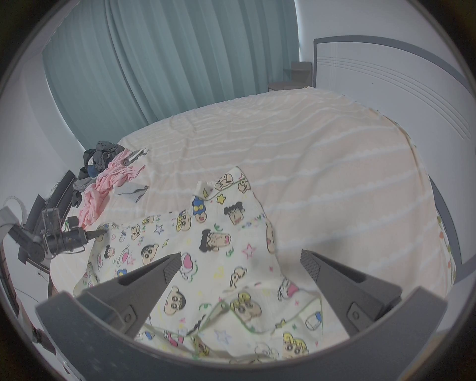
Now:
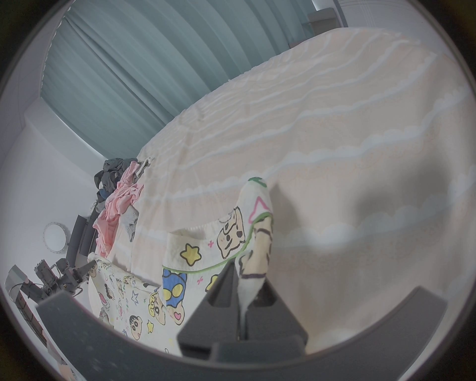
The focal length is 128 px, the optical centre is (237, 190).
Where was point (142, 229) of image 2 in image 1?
[156, 190]
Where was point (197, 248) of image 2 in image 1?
[206, 191]
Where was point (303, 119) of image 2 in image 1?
[254, 147]
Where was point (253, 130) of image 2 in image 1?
[231, 147]
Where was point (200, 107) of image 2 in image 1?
[191, 120]
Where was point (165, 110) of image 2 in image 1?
[150, 110]
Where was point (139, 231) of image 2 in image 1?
[154, 191]
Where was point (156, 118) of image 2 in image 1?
[140, 114]
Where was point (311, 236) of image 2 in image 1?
[249, 182]
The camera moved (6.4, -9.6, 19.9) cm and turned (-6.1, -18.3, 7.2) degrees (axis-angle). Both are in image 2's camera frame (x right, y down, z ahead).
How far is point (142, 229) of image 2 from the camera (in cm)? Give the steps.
Same point in image 1: (156, 190)
Lens distortion: too large to triangulate
Depth ≈ 22.5 cm
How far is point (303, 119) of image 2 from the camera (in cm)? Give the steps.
Same point in image 1: (254, 147)
Lens distortion: too large to triangulate
Depth ≈ 14.9 cm
